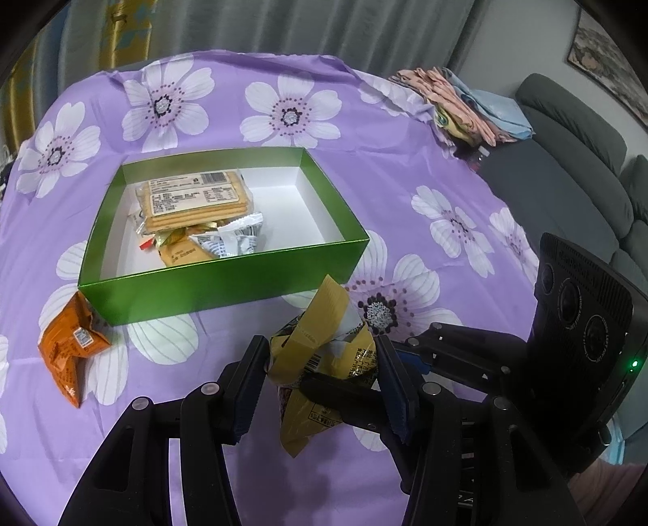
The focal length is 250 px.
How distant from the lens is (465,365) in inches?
4.73

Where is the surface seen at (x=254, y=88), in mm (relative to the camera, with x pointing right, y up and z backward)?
(-151, 419, -424)

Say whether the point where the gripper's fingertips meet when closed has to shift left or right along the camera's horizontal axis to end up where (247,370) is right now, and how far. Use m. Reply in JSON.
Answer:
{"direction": "left", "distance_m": 0.028}

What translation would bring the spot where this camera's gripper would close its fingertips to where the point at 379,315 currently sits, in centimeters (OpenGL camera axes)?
(6.4, -0.9, -13.7)

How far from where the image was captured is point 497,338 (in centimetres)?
13.2

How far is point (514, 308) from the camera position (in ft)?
1.16

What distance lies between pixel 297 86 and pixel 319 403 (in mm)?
617

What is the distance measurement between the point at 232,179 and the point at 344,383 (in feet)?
0.72

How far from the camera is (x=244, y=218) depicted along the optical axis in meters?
0.23

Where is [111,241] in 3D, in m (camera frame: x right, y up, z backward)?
(-0.237, 0.039, -0.205)

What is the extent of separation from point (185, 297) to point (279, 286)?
0.09 metres

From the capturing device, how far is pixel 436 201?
1.636 ft

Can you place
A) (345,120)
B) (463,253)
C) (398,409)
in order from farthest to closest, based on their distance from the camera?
1. (345,120)
2. (463,253)
3. (398,409)

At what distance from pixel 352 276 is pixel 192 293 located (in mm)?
178

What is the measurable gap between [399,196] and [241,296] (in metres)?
0.36

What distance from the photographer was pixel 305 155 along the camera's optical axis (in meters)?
0.33

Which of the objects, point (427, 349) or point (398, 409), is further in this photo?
point (427, 349)

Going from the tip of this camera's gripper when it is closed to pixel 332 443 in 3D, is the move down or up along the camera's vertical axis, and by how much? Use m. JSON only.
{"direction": "down", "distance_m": 0.104}

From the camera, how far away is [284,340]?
102 millimetres

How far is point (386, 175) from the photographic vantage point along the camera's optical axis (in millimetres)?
482

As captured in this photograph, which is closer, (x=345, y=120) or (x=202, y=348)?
(x=202, y=348)

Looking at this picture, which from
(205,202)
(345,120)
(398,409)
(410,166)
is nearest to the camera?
(398,409)

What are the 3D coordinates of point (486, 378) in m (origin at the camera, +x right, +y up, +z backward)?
(0.097, -0.060, -0.115)

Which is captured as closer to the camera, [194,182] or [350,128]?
[194,182]

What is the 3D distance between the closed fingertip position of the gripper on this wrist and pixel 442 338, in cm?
8.0

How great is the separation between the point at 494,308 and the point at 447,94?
2.133ft

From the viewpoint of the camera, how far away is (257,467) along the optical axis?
0.15m
